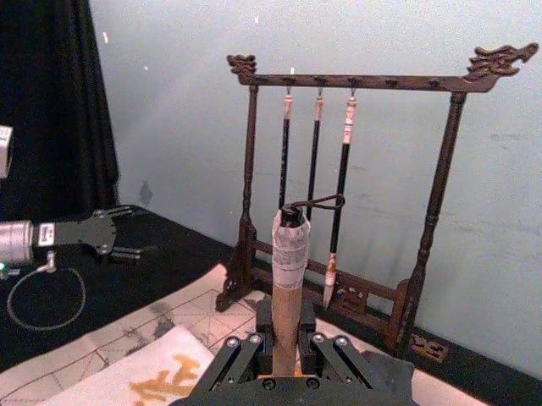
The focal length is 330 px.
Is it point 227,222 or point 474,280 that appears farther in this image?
point 227,222

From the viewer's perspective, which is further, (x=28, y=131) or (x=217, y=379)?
(x=28, y=131)

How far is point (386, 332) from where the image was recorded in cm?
39.9

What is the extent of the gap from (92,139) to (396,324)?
92.3 centimetres

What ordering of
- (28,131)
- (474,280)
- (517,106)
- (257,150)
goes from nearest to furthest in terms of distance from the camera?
(517,106), (474,280), (257,150), (28,131)

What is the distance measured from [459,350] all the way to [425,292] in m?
0.085

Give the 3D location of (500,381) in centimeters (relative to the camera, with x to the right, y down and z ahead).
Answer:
(28.3, 21.8, 40.5)

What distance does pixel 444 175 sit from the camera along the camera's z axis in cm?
33.4

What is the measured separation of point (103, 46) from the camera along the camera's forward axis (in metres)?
0.899

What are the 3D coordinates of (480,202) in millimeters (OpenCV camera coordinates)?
(266, -1, 416)

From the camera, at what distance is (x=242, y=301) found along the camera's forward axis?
53.7 centimetres

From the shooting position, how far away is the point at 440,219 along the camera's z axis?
451 millimetres

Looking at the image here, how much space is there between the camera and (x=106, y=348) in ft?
1.407

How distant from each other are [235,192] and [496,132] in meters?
0.464

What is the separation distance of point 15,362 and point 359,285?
1.421 ft

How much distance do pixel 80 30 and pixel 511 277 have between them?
43.17 inches

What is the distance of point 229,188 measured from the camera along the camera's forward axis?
707 millimetres

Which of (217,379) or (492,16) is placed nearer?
(217,379)

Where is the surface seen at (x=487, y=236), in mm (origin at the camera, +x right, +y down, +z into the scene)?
(277, 42, 419)

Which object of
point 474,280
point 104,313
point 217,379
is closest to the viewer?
point 217,379

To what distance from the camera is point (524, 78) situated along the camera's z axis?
362 mm

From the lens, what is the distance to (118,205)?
1034 mm

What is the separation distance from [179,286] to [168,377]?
20.3cm
